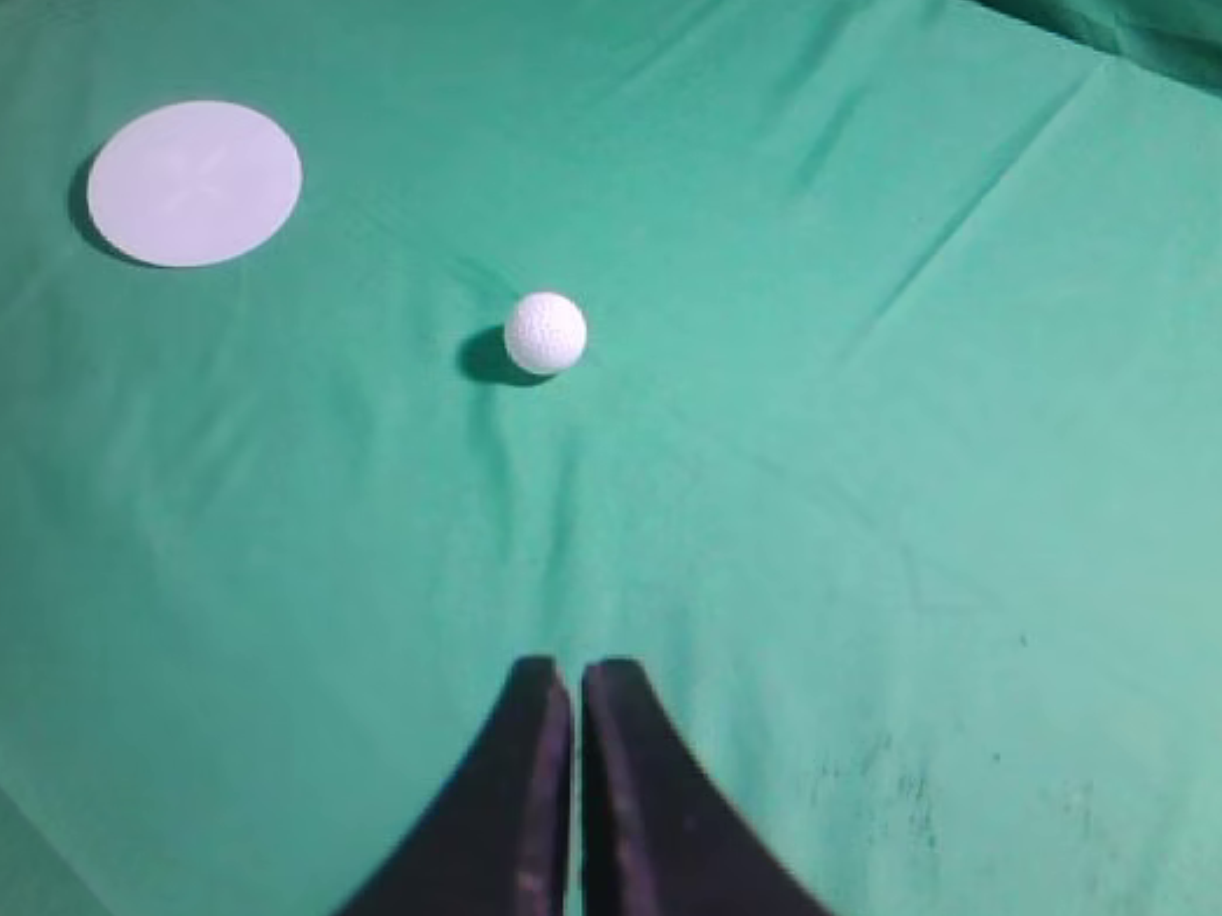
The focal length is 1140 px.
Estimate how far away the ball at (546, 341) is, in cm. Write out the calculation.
Real size ~ 3.9 cm
Edge pixels: (546, 293), (546, 375)
Size in pixels = 375 - 293 = 82 px
Depth = focal length * real size / size in pixels = 1140 * 3.9 / 82 = 54.2 cm
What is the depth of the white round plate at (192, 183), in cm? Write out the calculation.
Real size ~ 12.1 cm
Edge pixels: (89, 183), (300, 183)
Size in pixels = 300 - 89 = 211 px
Depth = focal length * real size / size in pixels = 1140 * 12.1 / 211 = 65.4 cm
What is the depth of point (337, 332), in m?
0.599
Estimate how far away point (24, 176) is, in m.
0.679
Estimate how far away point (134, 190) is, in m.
0.658
